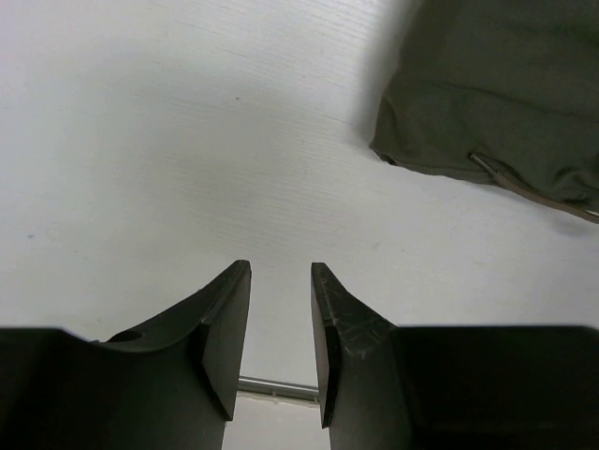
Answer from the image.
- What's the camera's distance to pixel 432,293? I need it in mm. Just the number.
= 366
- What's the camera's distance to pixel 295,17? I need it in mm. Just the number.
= 238
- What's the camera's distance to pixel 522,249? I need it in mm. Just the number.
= 342
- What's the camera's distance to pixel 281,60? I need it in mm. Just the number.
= 251
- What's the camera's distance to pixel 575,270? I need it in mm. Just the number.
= 357
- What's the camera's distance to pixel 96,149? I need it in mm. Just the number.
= 279
